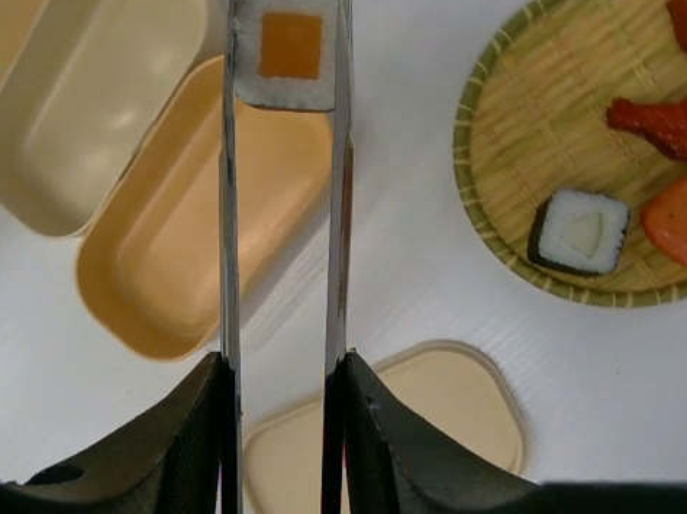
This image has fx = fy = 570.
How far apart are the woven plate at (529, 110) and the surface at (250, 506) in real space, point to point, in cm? 30.8
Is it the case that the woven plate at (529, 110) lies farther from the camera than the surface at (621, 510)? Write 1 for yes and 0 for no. 1
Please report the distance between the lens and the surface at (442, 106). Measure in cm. 34.5
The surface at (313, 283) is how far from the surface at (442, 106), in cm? 13.2
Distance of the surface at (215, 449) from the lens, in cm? 11.8
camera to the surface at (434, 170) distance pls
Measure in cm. 34.8
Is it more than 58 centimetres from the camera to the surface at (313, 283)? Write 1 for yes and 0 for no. 0
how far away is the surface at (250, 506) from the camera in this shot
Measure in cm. 38.0
